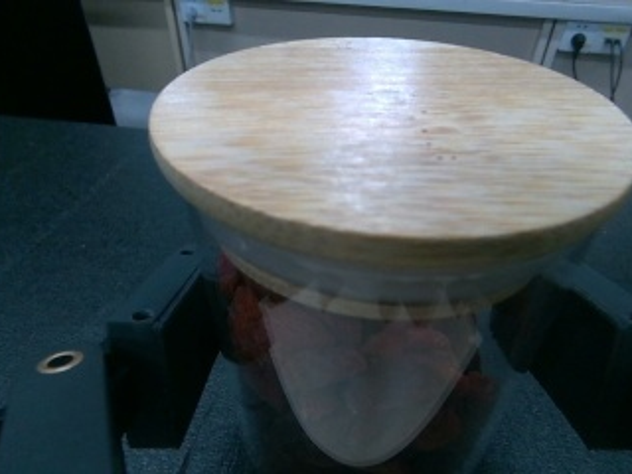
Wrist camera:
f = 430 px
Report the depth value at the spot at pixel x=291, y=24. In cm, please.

138.2 cm

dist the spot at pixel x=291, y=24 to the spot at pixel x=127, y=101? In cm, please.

66.5 cm

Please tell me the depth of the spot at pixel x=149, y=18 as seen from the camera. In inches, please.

58.3 in

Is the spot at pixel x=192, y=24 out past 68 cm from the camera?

yes

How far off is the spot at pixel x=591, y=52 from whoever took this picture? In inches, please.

48.5 in

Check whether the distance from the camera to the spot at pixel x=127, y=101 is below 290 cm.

yes

